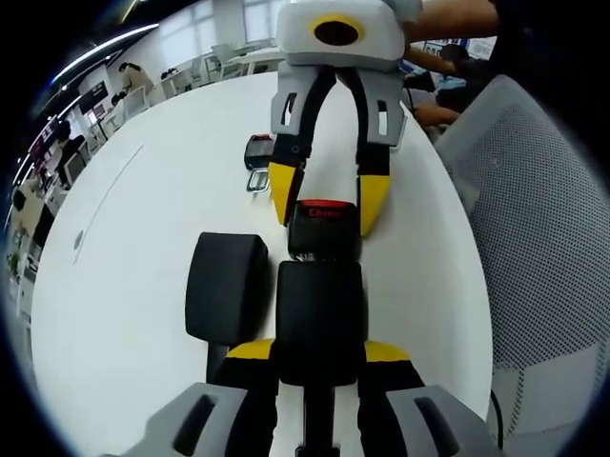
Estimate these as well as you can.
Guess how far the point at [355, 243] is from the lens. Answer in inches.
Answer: 5.8 inches
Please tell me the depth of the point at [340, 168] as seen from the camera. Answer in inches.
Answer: 8.6 inches
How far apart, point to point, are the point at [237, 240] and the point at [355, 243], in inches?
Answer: 3.4 inches
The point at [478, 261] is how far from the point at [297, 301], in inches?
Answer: 7.8 inches
